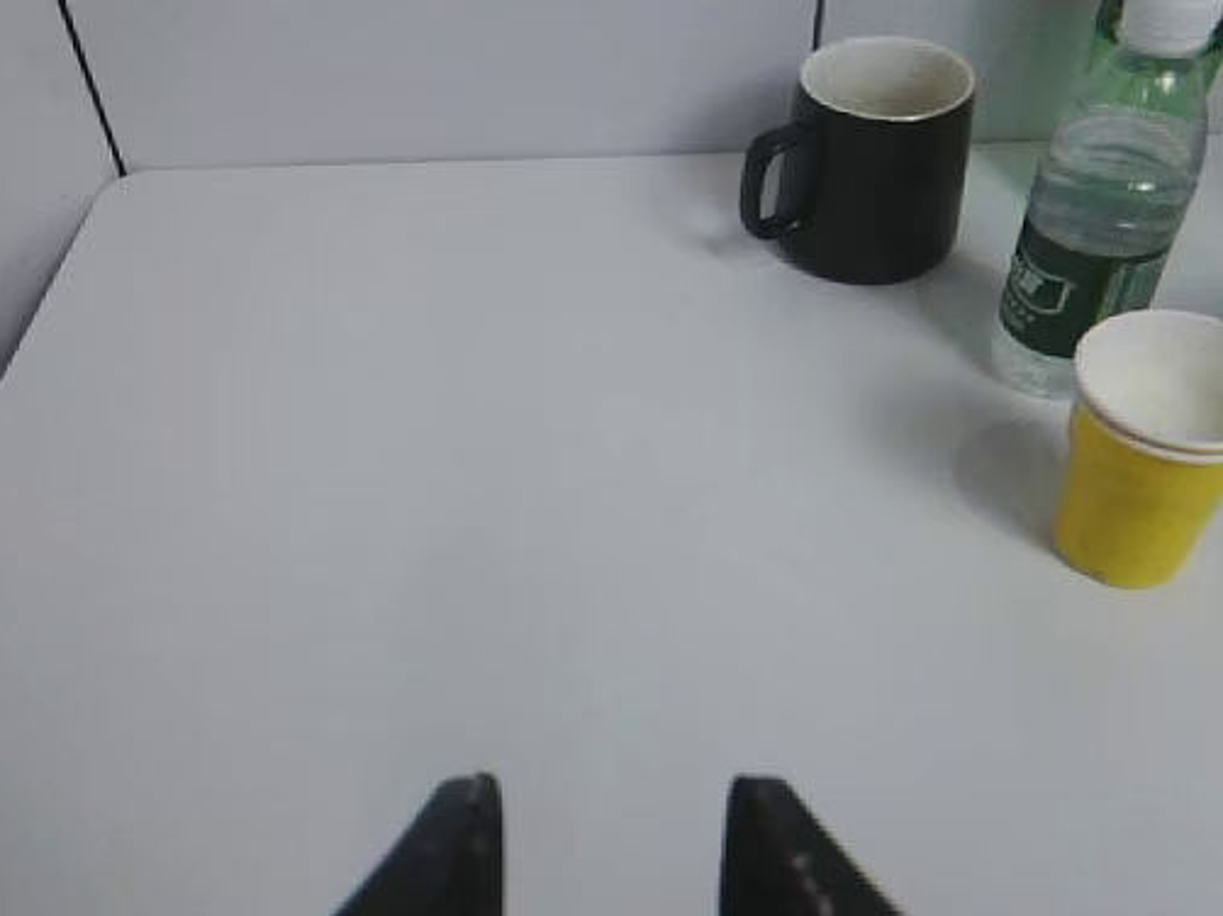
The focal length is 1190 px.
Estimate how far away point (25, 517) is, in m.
0.496
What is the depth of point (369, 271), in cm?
61.2
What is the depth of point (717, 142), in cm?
68.0
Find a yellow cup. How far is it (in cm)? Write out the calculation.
Location: (1173, 444)
Edges: (1161, 583), (1196, 314)
Span in the image = √((1196 - 1161)² + (583 - 314)²) = 271 px
Physical span ≈ 9.8 cm
Depth = focal length × physical span / span in the image = 1190 × 9.8 / 271 = 43.0 cm
